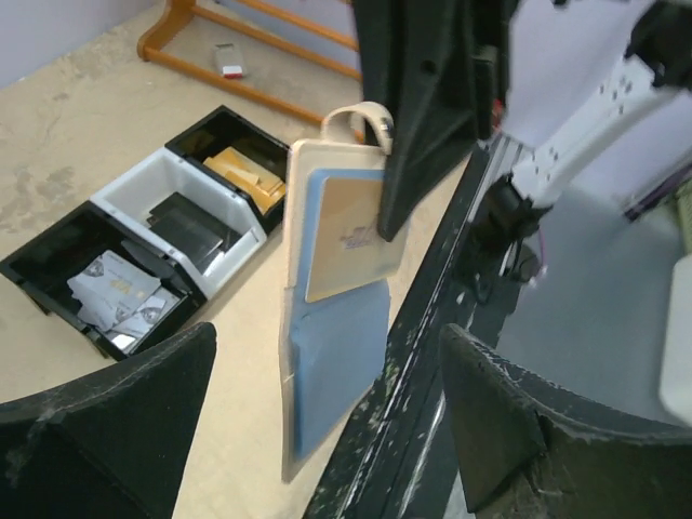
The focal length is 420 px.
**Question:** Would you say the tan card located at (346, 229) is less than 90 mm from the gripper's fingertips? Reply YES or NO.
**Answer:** YES

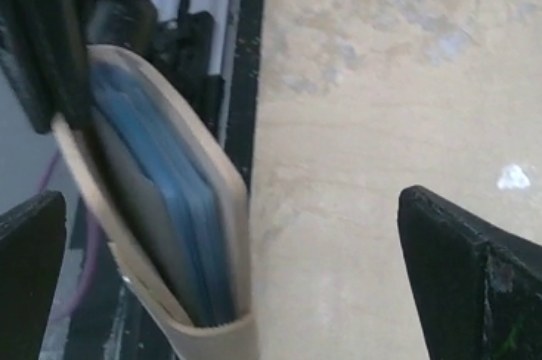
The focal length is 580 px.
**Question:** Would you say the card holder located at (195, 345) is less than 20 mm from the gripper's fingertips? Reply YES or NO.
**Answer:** NO

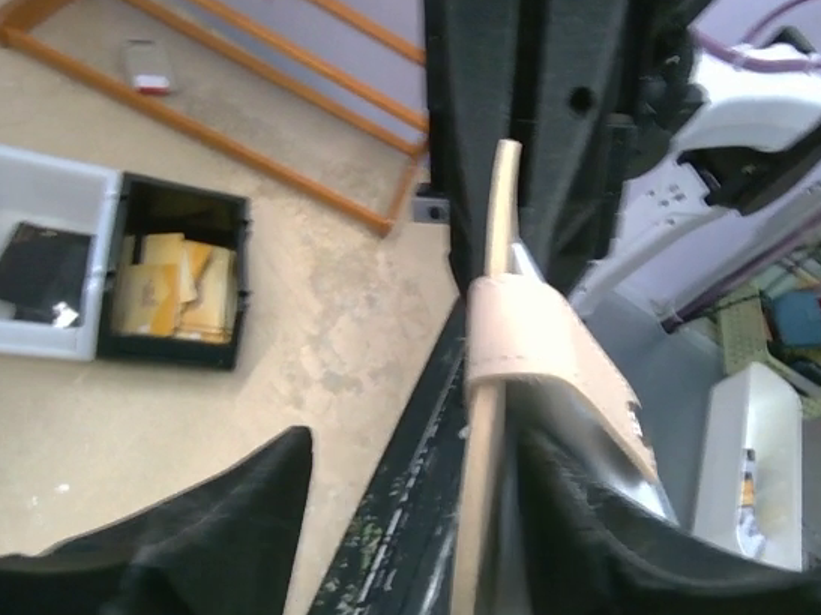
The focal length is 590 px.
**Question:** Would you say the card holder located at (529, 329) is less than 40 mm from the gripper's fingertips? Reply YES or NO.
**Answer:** NO

